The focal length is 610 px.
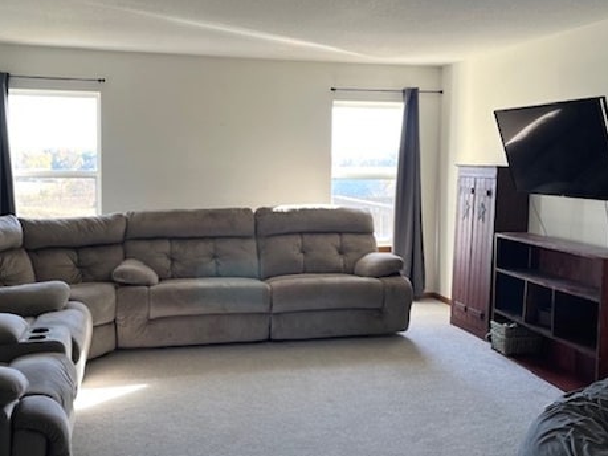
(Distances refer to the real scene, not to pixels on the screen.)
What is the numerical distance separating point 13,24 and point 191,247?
2.14 meters

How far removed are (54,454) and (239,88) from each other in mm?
4190

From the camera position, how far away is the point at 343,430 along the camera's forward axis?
3.24 meters

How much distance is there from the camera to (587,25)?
4194 mm

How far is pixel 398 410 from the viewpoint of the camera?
3.51 m

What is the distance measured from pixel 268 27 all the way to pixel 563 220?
2.58m

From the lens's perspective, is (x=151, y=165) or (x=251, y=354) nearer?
(x=251, y=354)

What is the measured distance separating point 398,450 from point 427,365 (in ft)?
4.37

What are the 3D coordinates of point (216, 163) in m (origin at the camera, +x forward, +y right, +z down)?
(5.87, -0.84, -0.62)

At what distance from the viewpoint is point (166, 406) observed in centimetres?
353

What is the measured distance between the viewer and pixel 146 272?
4.65m

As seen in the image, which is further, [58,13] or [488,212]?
[488,212]

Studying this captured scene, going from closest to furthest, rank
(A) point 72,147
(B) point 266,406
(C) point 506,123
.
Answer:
(B) point 266,406, (C) point 506,123, (A) point 72,147

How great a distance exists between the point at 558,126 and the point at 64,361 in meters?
3.14

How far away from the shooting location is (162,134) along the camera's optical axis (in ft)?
18.7

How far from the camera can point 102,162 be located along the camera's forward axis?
559cm

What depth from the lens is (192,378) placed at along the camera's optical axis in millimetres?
3985

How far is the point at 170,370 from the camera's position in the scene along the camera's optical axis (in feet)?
13.6

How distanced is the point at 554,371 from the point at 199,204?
339 centimetres

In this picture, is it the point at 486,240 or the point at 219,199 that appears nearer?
the point at 486,240

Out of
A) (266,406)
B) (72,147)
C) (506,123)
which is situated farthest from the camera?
(72,147)

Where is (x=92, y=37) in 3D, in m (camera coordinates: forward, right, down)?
(4.81, -1.69, -1.52)

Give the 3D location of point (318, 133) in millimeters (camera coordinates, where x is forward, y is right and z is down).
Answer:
(6077, 144, -944)
